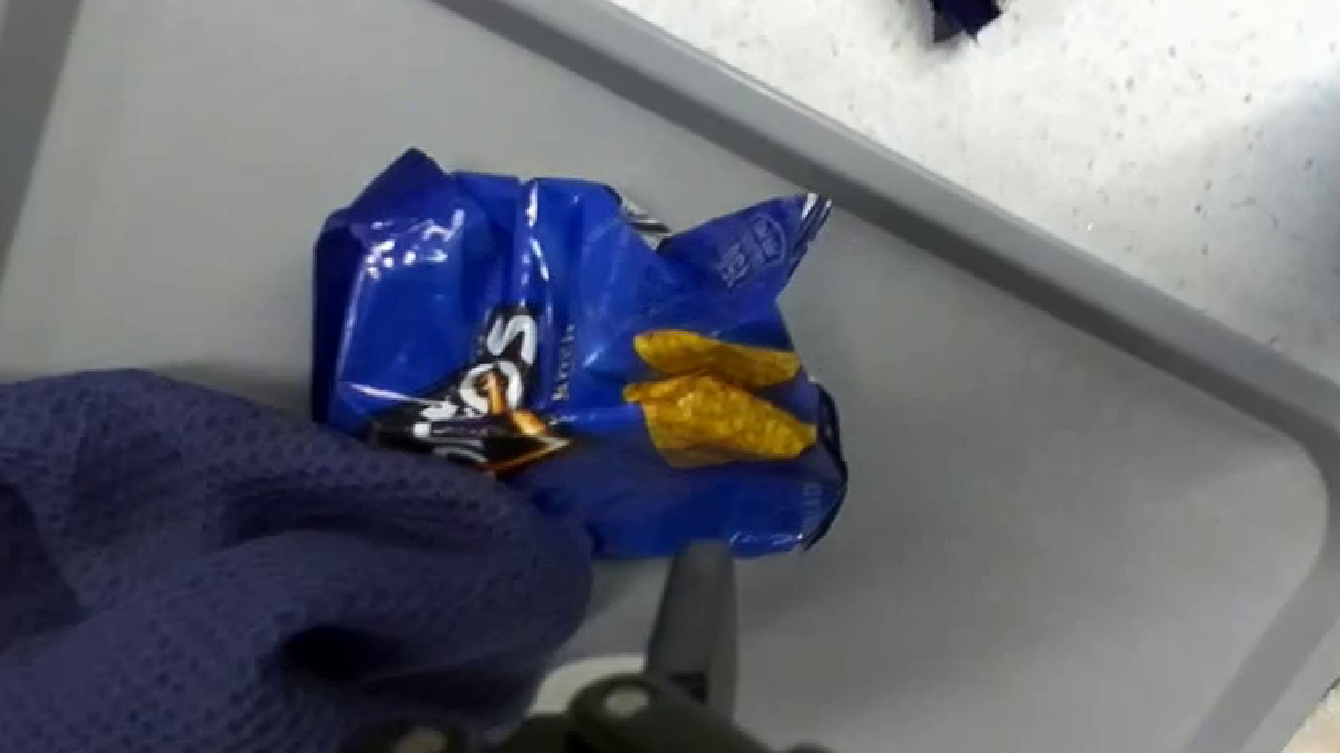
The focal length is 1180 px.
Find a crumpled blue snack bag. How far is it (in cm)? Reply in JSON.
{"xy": [513, 334], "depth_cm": 26.9}
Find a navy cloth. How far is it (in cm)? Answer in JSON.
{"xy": [163, 604], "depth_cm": 23.6}
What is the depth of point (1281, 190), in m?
0.327
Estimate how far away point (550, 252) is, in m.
0.272
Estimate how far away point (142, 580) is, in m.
0.267
